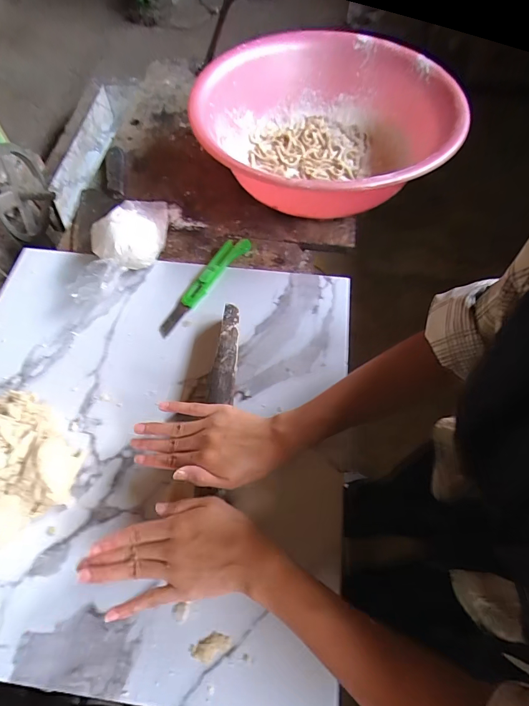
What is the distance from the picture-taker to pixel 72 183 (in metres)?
1.787

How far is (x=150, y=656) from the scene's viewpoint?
1.135 ft

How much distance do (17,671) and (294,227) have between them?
2.042ft

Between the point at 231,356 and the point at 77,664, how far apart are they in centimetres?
32.9

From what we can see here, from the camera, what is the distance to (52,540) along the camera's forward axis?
15.37 inches

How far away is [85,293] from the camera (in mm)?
507

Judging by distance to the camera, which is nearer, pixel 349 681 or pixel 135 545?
pixel 349 681

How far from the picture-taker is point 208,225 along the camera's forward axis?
61.0cm

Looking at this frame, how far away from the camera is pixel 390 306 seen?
5.275ft

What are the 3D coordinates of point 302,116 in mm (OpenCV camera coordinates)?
(75, -466, 738)

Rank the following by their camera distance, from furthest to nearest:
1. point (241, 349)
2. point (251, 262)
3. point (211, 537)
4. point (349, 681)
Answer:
1. point (251, 262)
2. point (241, 349)
3. point (211, 537)
4. point (349, 681)

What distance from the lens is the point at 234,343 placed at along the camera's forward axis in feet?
1.508

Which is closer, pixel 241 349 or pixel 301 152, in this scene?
pixel 241 349

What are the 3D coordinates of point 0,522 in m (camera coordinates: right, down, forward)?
(-0.260, 0.167, 0.367)

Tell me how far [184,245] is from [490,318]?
0.447 m

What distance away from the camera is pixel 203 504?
354 millimetres

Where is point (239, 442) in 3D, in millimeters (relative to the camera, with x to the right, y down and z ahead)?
(-26, 91, 379)

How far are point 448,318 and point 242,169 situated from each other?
333 mm

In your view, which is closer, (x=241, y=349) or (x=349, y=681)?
(x=349, y=681)

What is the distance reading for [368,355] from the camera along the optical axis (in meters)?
1.707

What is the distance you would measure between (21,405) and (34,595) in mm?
192

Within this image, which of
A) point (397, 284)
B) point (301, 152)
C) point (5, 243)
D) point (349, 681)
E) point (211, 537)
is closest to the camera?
point (349, 681)

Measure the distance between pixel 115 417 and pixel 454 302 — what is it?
0.392 metres
